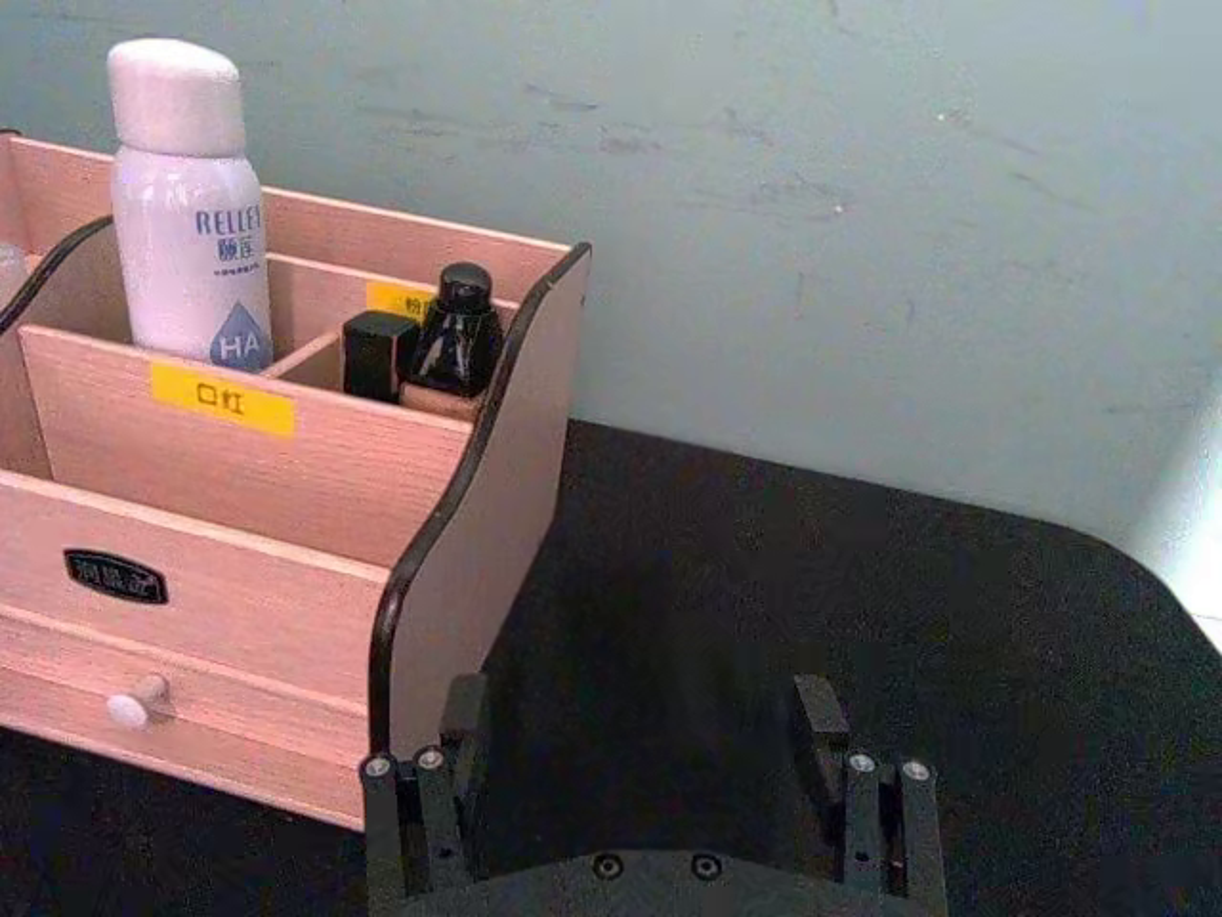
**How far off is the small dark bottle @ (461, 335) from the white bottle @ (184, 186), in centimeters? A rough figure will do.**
~9 cm.

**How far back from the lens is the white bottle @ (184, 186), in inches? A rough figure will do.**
~9 in.

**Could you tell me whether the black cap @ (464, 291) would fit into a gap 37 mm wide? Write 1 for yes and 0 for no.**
1

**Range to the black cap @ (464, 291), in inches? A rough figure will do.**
~9 in.

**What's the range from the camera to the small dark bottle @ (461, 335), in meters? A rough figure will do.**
~0.24 m.

